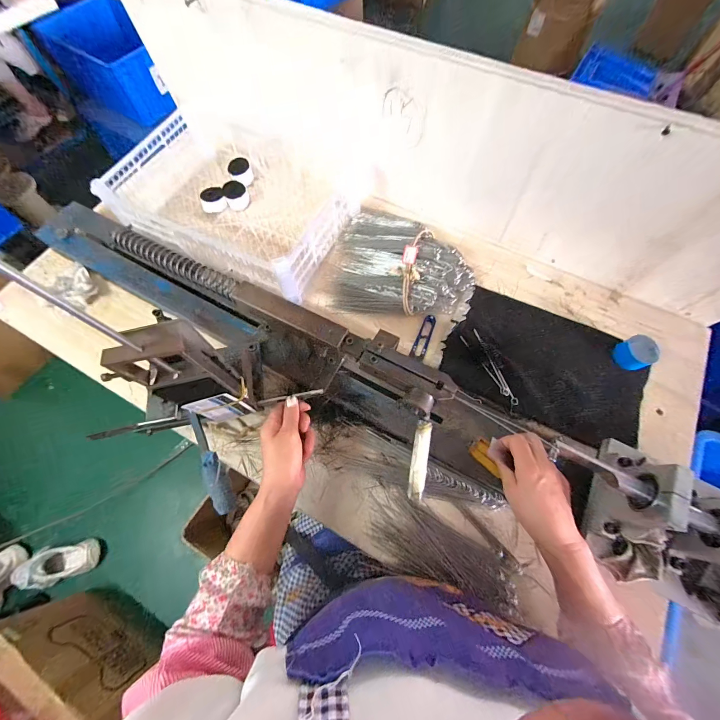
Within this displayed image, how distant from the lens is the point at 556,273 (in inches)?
23.73

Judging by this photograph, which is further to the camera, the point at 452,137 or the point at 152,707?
the point at 452,137

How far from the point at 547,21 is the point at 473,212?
2.24 meters

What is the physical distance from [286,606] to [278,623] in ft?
0.09

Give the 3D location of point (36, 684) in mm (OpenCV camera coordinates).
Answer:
(-701, 703, 680)

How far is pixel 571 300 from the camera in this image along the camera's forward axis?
586 millimetres

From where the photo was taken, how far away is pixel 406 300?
0.56 m

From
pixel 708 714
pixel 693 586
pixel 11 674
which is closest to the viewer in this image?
pixel 693 586

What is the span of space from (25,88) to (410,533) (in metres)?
2.57

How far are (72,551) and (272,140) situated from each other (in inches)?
51.53

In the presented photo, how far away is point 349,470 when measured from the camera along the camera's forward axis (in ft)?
1.57

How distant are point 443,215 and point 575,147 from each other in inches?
9.48

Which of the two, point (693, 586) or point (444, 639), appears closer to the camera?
point (444, 639)

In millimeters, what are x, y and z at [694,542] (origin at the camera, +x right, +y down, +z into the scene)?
(340, 185, 319)

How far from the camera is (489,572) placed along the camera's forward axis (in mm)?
419

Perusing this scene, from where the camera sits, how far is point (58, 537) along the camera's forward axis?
1.06 meters

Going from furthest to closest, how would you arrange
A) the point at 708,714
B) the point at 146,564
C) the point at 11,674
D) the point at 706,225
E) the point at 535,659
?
the point at 146,564
the point at 11,674
the point at 708,714
the point at 706,225
the point at 535,659

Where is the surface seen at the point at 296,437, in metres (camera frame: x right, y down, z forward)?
(-0.082, 0.099, 0.404)

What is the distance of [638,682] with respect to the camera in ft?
0.96

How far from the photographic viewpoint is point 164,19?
57.5cm

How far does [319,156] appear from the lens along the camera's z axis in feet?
2.10

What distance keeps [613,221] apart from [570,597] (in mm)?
540

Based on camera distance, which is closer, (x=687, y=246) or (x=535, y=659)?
(x=535, y=659)
